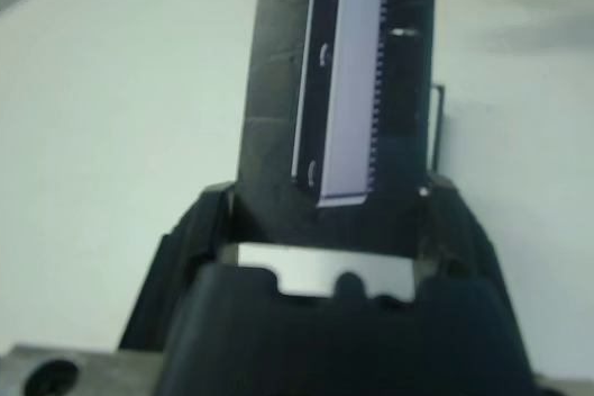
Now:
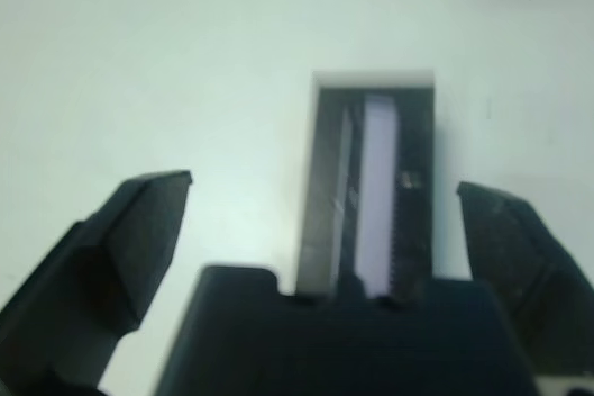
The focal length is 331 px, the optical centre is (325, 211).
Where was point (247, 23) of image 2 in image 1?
hidden
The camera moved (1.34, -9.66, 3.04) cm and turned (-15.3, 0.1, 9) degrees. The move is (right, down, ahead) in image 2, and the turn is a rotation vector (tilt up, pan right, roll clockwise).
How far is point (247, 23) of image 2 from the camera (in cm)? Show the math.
Match in image 1: hidden, so can't triangulate
Depth by eye ≈ 21.0 cm
